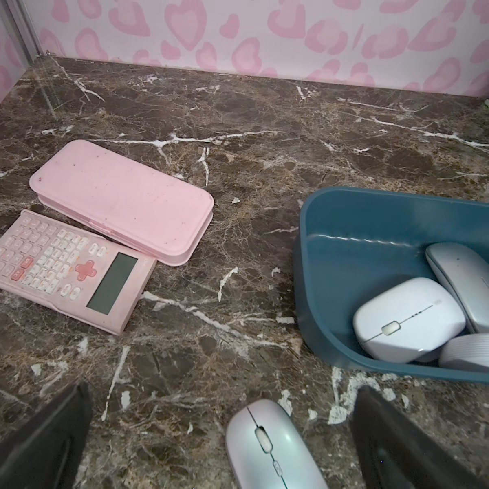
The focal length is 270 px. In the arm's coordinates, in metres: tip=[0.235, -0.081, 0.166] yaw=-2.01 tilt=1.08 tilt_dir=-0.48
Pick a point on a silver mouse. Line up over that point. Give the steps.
Silver mouse: at (273, 448)
Going straight down, the gripper lands at: (205, 426)
Offset right in the image ≈ 0.050 m
Offset up in the image ≈ -0.014 m
Image right, in the arm's axes = (cos(yaw), sin(yaw)) = (cos(-2.01), sin(-2.01)) = (-0.425, -0.905)
Image up, in the arm's axes = (-sin(yaw), cos(yaw)) = (0.905, -0.425)
Move = offset right · image right + offset up · image up = 0.050 · (-0.425, -0.905) + (-0.014) · (0.905, -0.425) = (-0.034, -0.039) m
New position = tip + move = (0.235, -0.081) + (-0.034, -0.039) = (0.201, -0.120) m
Distance to move = √((-0.034)² + (-0.039)²) = 0.052 m
Lined up to begin with (within 0.02 m)? 0.052 ≥ 0.02, so no
